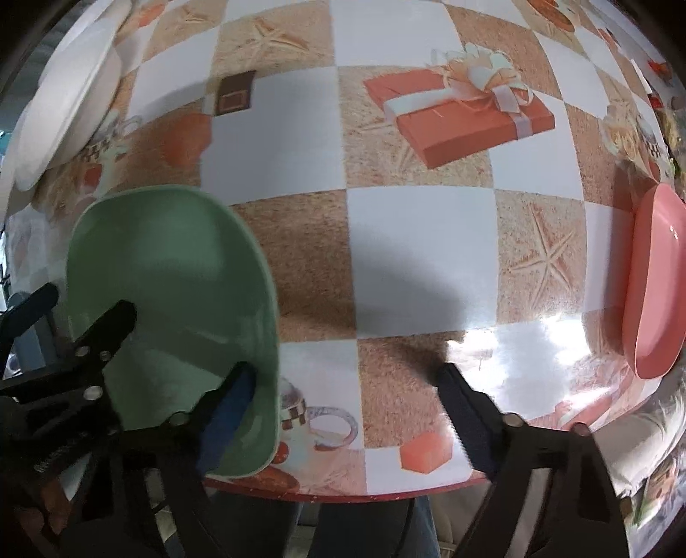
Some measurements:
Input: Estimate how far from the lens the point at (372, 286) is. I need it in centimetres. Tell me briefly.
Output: Seen from the camera, the point at (372, 286) lies at a depth of 9.1 cm.
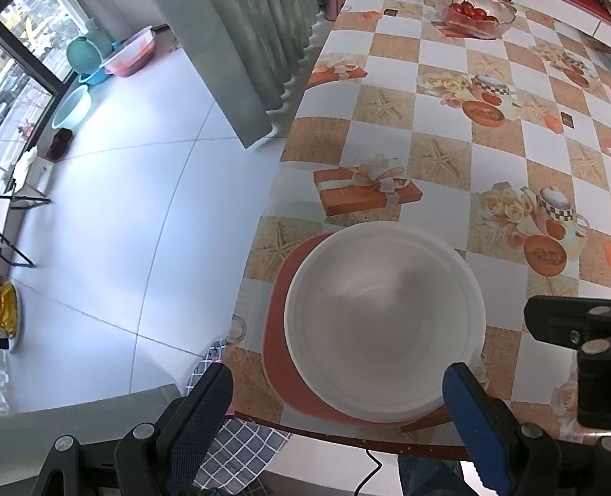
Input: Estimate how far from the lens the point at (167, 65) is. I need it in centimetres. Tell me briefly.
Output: Seen from the camera, the point at (167, 65) lies at a depth of 139.0 cm.
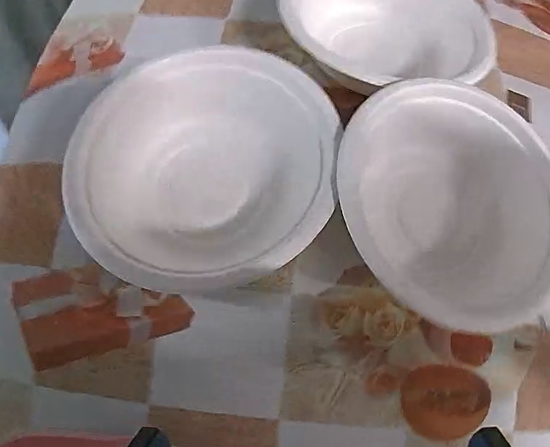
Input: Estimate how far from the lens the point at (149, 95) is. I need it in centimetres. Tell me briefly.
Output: Seen from the camera, the point at (149, 95) lies at a depth of 22.6 cm.
